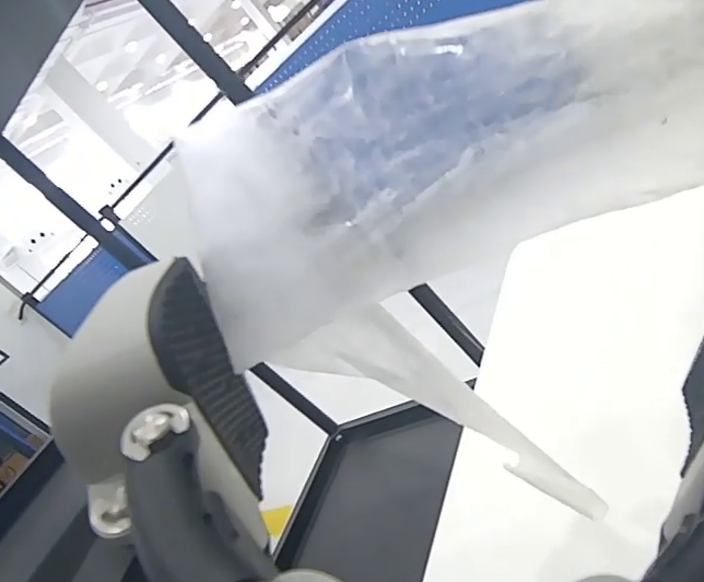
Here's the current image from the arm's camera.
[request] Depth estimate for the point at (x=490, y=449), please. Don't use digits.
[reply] Thirteen inches
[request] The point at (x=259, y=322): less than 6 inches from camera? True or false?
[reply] True
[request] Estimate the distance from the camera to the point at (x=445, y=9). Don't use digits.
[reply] Eighty-three inches
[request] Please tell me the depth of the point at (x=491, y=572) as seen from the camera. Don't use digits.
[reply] Eleven inches
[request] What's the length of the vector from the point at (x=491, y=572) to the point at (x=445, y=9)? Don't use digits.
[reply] Ninety inches
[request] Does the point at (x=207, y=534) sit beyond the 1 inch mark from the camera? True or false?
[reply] True
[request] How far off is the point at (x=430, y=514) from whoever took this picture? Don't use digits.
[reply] Twenty-five inches
